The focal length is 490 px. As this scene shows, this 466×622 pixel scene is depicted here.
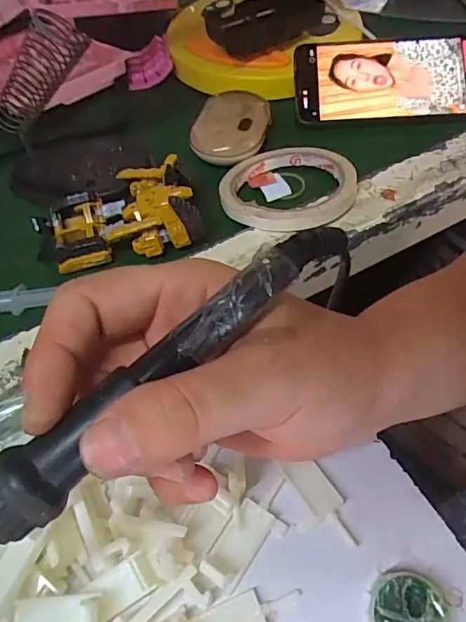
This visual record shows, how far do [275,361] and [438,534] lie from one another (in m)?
0.16

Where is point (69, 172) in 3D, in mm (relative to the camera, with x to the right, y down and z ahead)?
(-130, -110, 393)

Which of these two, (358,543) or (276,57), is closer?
(358,543)

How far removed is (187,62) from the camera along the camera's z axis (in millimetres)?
458

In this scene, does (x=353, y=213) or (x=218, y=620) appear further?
(x=353, y=213)

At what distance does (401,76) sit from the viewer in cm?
42.1

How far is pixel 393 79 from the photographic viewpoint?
0.42 meters

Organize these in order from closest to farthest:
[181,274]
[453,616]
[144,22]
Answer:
[181,274]
[453,616]
[144,22]

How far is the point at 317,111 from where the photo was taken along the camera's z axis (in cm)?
41.9

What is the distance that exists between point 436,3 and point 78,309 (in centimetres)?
58.2

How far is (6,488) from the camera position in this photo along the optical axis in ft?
0.42

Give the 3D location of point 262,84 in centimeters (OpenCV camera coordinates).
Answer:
(2.6, -20.3, 44.3)

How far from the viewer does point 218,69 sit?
1.474ft

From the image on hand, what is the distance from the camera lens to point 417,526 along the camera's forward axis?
243 mm

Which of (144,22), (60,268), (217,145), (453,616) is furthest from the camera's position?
(144,22)

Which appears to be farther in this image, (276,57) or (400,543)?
(276,57)

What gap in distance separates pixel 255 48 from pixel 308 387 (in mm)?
410

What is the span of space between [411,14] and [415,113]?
17.3 centimetres

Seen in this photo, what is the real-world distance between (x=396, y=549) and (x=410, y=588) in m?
0.03

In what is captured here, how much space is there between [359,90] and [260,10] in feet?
0.44

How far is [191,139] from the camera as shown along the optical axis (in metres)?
0.41

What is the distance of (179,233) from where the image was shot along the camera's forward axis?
0.34 meters

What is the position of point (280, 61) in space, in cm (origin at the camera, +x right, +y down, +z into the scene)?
(4.3, -22.6, 44.8)
